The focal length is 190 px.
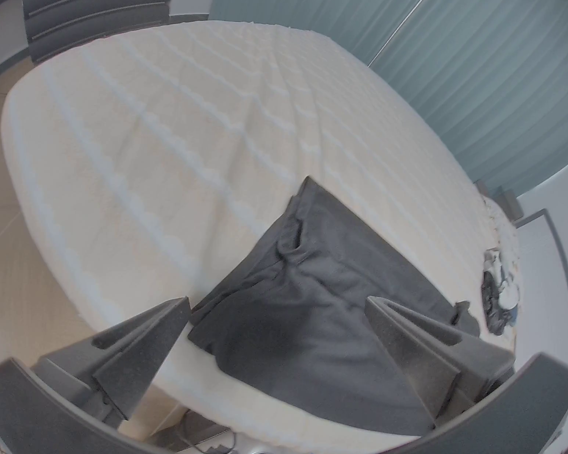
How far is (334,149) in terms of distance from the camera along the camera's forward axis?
301 mm

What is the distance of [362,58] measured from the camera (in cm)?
101.6

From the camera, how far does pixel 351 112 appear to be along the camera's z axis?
39.8cm

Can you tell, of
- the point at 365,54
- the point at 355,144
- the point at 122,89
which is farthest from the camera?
the point at 365,54

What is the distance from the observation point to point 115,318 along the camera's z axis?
0.109 m

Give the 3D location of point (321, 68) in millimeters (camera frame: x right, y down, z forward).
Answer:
(121, -478, 458)

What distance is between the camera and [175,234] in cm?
15.2

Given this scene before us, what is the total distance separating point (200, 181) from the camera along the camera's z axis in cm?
18.0

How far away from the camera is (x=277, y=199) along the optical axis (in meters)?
0.215

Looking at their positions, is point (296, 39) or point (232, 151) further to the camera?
point (296, 39)

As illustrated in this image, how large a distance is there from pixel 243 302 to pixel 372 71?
1251 millimetres

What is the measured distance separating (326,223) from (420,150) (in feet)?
1.919

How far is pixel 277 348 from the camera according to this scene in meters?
0.144

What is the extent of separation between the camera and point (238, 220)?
186 millimetres

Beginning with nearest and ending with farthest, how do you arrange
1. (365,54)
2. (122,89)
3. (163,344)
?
(163,344)
(122,89)
(365,54)

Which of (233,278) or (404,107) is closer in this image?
(233,278)

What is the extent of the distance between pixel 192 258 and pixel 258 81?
31.0 cm

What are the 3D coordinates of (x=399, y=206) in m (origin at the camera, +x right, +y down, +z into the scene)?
(0.222, -0.036, 0.332)

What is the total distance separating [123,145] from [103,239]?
105mm

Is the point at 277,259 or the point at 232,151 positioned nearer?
the point at 277,259

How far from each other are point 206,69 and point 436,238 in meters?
0.581

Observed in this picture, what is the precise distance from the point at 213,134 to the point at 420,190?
470 millimetres

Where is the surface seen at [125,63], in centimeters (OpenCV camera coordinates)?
(-26.1, -26.2, 18.1)
